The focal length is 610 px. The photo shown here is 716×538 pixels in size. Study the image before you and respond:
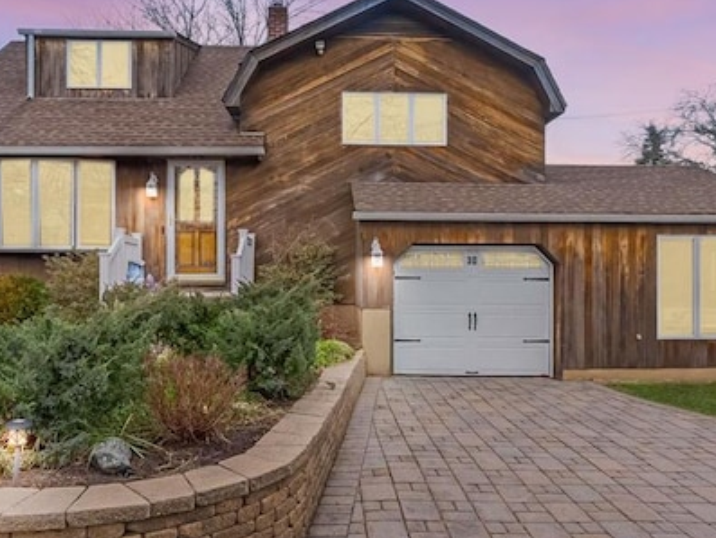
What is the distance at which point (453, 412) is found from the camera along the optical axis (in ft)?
25.6

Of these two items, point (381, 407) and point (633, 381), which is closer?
point (381, 407)

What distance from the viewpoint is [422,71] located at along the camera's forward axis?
12068 millimetres

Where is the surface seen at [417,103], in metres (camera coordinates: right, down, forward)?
(1.19, -3.32, 12.09)

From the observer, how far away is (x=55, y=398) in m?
3.76

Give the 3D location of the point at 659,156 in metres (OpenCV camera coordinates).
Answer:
(12.51, -4.72, 25.41)

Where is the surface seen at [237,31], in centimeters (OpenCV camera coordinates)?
(-447, -879, 2207)

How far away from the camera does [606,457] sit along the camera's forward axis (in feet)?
19.7

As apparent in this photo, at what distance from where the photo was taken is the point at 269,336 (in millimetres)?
5650

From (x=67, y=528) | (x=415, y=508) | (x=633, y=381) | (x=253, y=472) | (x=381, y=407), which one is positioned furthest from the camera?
(x=633, y=381)

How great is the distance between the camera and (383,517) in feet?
14.7

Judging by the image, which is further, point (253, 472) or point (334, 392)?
point (334, 392)

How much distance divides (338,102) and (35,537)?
10173 mm

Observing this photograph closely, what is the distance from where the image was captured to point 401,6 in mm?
11884

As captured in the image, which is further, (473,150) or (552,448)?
(473,150)

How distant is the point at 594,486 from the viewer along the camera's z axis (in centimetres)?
518

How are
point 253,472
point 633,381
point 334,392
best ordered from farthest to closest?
point 633,381
point 334,392
point 253,472

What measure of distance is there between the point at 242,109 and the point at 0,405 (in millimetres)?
9068

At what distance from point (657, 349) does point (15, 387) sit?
32.3ft

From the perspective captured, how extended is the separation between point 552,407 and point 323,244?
5084 millimetres

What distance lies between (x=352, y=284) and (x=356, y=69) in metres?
4.28

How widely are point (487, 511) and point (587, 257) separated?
676 cm

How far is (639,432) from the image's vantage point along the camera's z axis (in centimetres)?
698
